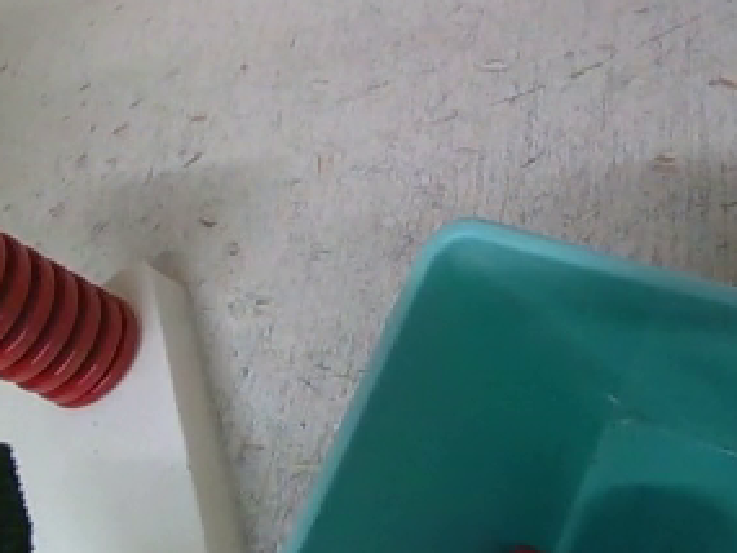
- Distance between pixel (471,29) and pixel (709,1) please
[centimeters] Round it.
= 7
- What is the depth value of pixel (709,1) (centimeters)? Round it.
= 23
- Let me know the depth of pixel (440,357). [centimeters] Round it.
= 16
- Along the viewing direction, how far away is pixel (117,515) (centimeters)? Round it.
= 24
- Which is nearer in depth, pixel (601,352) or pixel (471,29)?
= pixel (601,352)
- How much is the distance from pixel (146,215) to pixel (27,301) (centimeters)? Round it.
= 7
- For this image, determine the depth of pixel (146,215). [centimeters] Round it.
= 30
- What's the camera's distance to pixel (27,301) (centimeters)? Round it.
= 24
